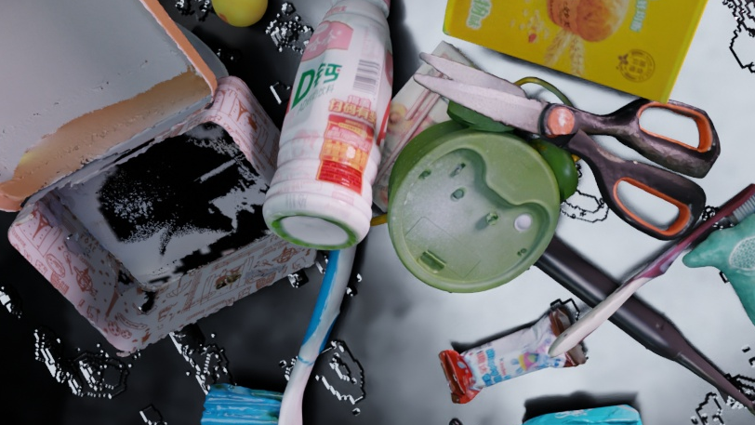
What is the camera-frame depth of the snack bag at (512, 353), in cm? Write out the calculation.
Opposite edges: (441, 365), (574, 320)
Actual span parallel to the image plane ≈ 10.2 cm
Span in the image = √((574 - 441)² + (365 - 320)²) = 140 px
Focal length ≈ 850 px
Distance = focal length · actual span / span in the image = 850 · 10.2 / 140 = 61.9 cm
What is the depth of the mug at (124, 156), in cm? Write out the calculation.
Opposite edges: (180, 23), (72, 186)
Actual span parallel to the image plane ≈ 14.6 cm
Span in the image = √((180 - 72)² + (186 - 23)²) = 196 px
Distance = focal length · actual span / span in the image = 850 · 14.6 / 196 = 63.3 cm
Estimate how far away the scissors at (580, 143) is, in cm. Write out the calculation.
Opposite edges: (413, 77), (706, 174)
Actual span parallel to the image plane ≈ 19.9 cm
Span in the image = √((706 - 413)² + (174 - 77)²) = 309 px
Distance = focal length · actual span / span in the image = 850 · 19.9 / 309 = 54.7 cm
